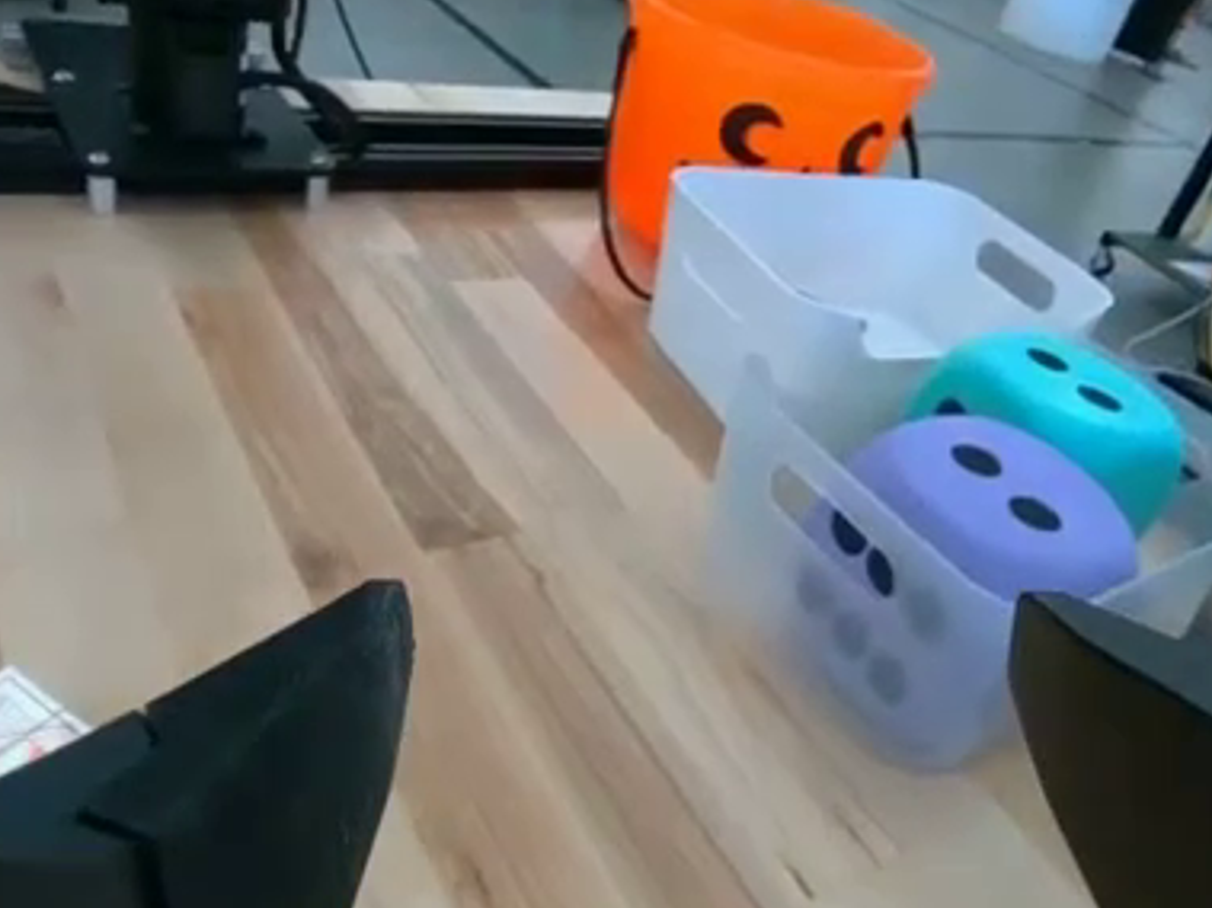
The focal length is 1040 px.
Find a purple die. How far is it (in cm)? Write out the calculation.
Position in the image: (1005, 509)
Opposite edges: (839, 696), (1050, 448)
Apparent size = √((1050 − 839)² + (696 − 448)²) = 326 px
Physical size ≈ 10.9 cm
Depth = focal length × physical size ÷ apparent size = 1040 × 10.9 ÷ 326 = 34.8 cm
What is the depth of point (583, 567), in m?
0.380
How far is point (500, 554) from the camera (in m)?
0.376
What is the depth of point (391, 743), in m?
0.100
